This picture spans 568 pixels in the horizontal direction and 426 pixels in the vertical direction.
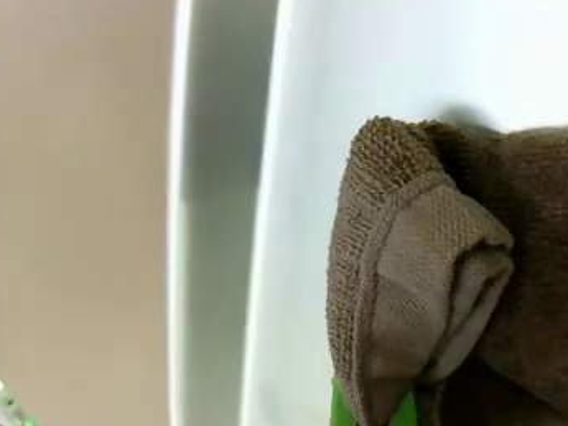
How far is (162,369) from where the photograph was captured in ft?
0.917

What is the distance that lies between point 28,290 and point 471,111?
0.330 meters

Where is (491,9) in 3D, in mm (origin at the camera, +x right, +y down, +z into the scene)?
(47, -48, 129)

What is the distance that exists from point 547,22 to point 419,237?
0.191 feet

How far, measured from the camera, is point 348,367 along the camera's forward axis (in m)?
0.121

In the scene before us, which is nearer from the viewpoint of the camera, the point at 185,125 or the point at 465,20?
the point at 465,20

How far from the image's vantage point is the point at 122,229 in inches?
10.48

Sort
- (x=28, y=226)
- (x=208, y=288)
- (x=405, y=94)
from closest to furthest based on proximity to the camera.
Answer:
(x=405, y=94) → (x=208, y=288) → (x=28, y=226)

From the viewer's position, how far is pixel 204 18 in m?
0.161

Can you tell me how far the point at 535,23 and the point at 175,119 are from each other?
10.3cm

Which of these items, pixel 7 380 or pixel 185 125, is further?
pixel 7 380

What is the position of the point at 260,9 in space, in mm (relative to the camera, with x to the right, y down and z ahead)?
(-7, -58, 166)

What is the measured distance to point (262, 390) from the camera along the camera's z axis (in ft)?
0.732

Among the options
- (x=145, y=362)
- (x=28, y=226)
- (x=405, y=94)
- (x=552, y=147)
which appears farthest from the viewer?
(x=28, y=226)

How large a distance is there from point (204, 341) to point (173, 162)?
70mm

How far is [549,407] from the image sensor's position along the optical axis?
0.123 metres

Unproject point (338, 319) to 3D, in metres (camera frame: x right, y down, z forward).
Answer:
(0.011, 0.022, 0.123)

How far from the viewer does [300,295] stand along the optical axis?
19.7 centimetres

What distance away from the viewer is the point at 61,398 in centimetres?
39.8

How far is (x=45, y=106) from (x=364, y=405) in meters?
0.242

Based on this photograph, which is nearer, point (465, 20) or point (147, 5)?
point (465, 20)

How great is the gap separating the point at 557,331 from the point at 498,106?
0.055 meters

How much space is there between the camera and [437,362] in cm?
12.3
